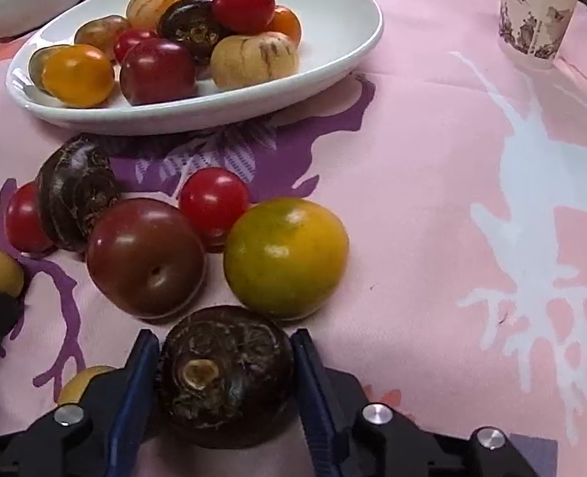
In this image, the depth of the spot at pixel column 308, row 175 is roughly 17.2 cm.
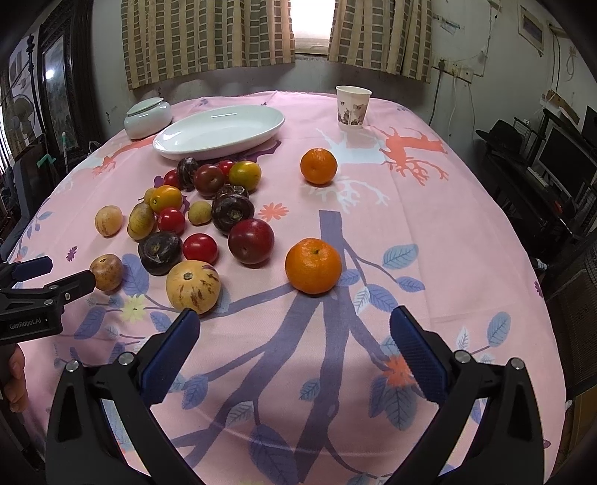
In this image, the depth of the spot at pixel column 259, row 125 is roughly 41.5 cm.
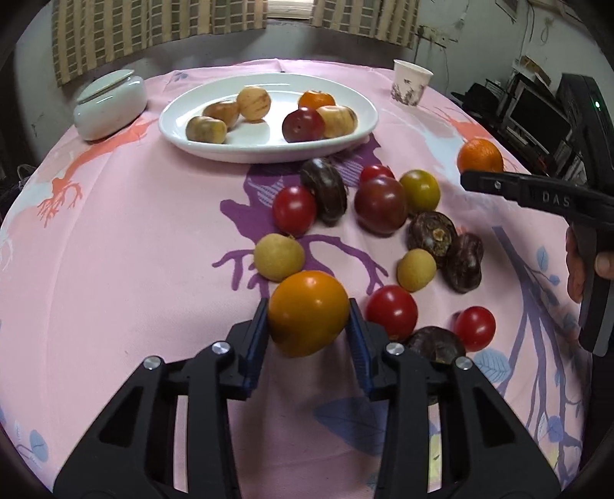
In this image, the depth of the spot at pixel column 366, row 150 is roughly 23.5 cm.
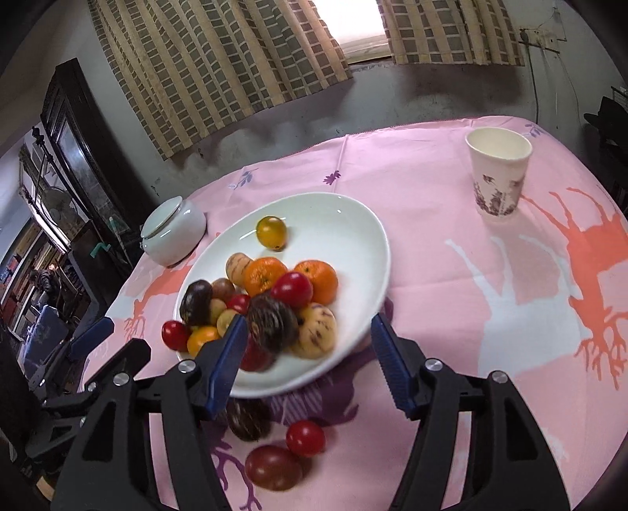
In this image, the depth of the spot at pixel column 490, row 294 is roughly 16.0 cm.
